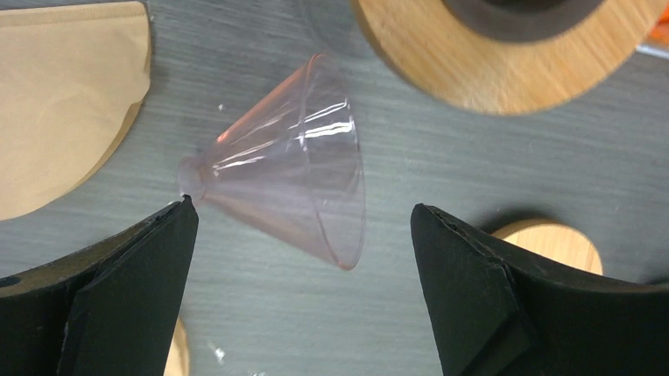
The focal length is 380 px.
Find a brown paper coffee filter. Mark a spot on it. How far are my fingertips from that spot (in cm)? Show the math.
Where the fingertips would meet: at (305, 213), depth ≈ 14.9 cm
Brown paper coffee filter: at (46, 67), depth ≈ 21.2 cm
Ahead = object depth - fingertip depth = 21.2 - 14.9 = 6.3 cm
Right of the fingertips ≈ -14.7 cm
Down from the fingertips ≈ -7.4 cm
Total distance = √(ahead² + right² + down²) = √(6.3² + (-14.7)² + (-7.4)²) = 17.6 cm
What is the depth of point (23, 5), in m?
0.21
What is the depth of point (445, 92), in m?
0.11
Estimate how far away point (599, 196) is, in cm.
29.9
